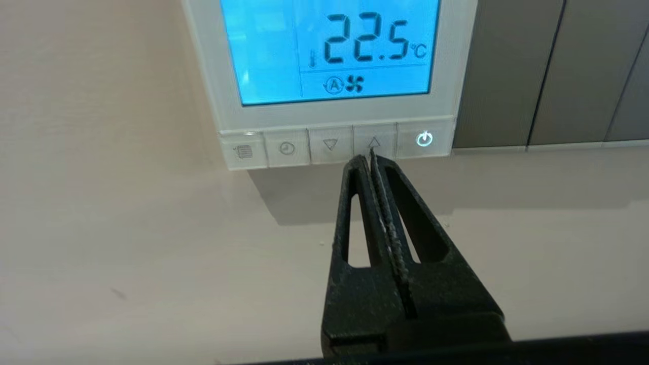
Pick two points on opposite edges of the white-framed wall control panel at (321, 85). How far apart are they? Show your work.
True size ≈ 8.4 cm
Endpoints: (206, 85), (462, 85)
Apparent size = 462 − 206 = 256 px
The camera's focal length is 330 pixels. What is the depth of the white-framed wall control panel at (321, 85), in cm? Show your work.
Distance from the camera = focal length × true size / apparent size = 330 × 8.4 / 256 = 10.8 cm
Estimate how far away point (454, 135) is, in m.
0.121
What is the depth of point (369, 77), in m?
0.106
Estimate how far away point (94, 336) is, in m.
0.206
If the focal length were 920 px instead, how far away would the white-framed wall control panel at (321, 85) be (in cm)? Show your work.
Distance from the camera = focal length × true size / apparent size = 920 × 8.4 / 256 = 30.2 cm
